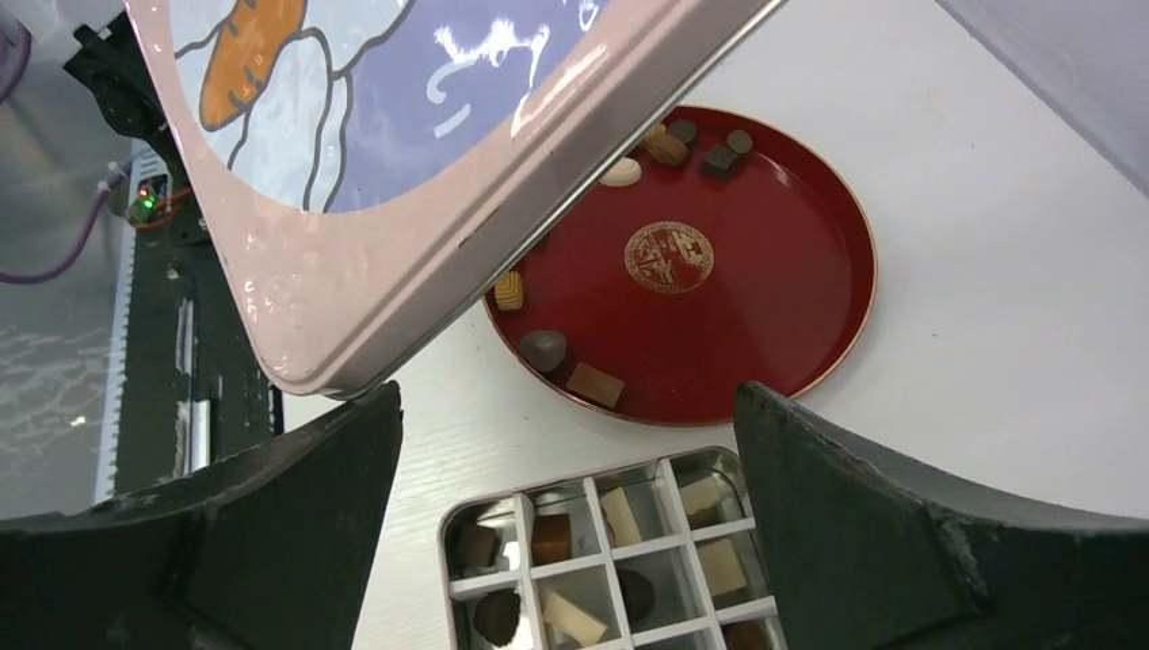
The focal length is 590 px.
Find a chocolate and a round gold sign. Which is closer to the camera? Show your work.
Chocolate: at (496, 608), depth: about 32.6 cm
Round gold sign: at (668, 256), depth: about 47.0 cm
Compare the depths: 32.6 < 47.0
Closer to the camera: chocolate
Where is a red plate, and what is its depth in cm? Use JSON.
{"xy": [699, 278], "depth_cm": 45.8}
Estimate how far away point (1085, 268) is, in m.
0.441
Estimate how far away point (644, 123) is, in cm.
9.2
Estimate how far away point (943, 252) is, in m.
0.458
